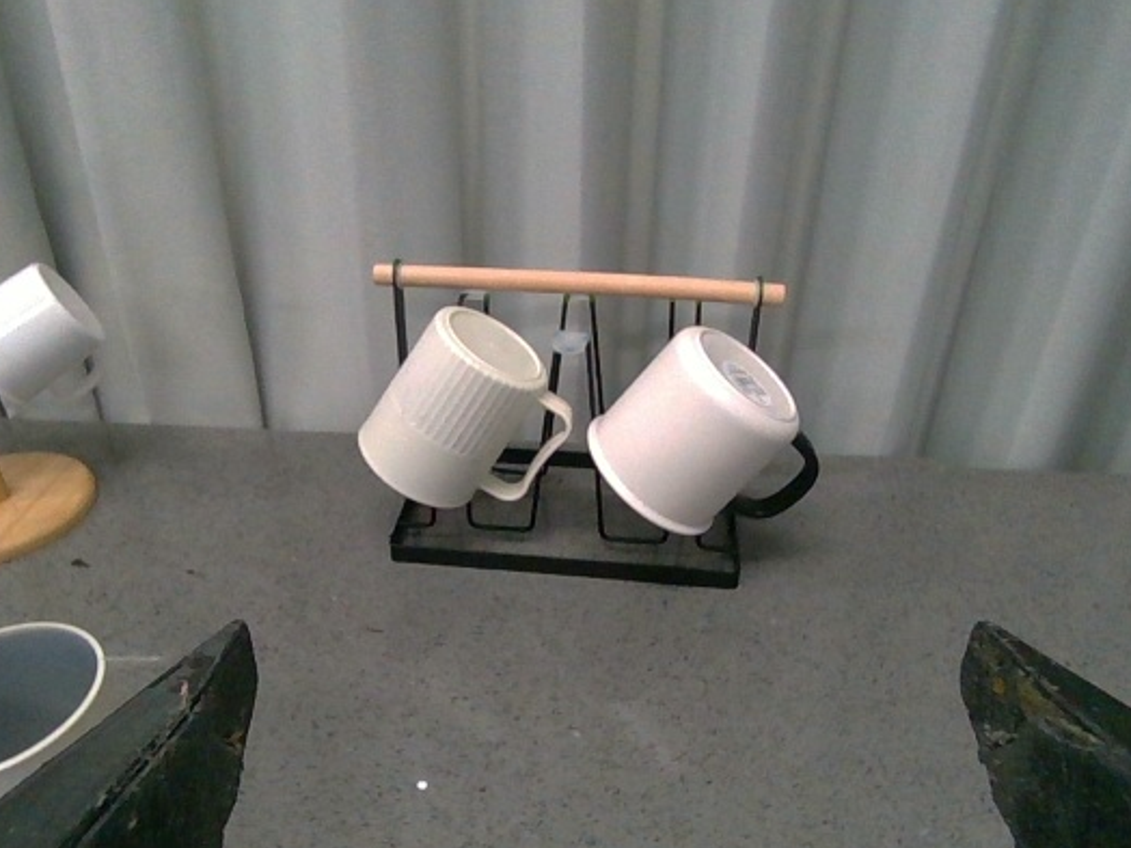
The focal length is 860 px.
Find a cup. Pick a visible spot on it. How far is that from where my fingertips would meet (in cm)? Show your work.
Where the fingertips would meet: pixel (589, 643), depth ≈ 10.0 cm
Cup: pixel (437, 434), depth ≈ 48.8 cm
Ahead = object depth - fingertip depth = 48.8 - 10.0 = 38.8 cm
Right of the fingertips ≈ -5.6 cm
Down from the fingertips ≈ -3.1 cm
Total distance = √(ahead² + right² + down²) = √(38.8² + (-5.6)² + (-3.1)²) = 39.3 cm
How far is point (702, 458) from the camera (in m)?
0.46
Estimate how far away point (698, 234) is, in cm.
62.9
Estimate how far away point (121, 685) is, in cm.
47.0
